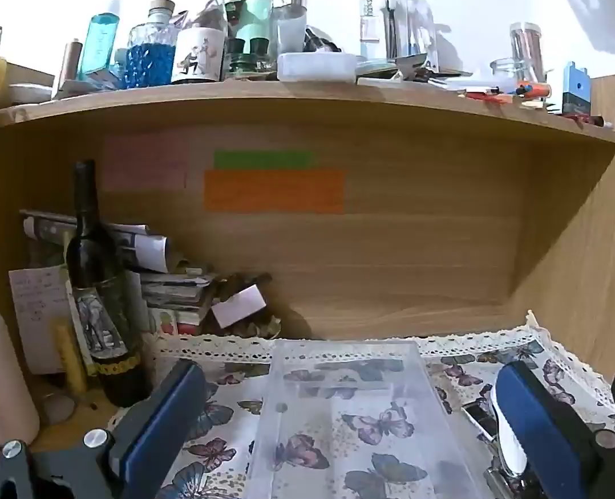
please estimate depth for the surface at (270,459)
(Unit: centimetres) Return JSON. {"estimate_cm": 29.8}
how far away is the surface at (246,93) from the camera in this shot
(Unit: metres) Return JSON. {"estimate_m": 0.274}
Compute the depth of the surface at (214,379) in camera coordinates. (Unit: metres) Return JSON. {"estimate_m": 0.415}
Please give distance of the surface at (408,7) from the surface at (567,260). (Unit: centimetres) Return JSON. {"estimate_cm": 44.4}
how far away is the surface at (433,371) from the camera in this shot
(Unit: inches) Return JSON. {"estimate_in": 17.3}
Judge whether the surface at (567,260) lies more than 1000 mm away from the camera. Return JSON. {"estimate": false}
